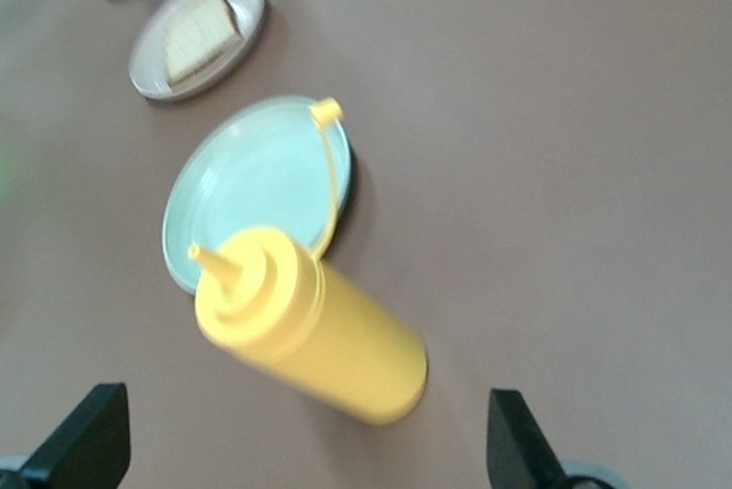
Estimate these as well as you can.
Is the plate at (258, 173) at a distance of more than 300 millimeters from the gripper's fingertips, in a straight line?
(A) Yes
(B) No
A
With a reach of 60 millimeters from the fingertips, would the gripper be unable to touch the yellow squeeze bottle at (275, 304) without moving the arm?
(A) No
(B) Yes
B
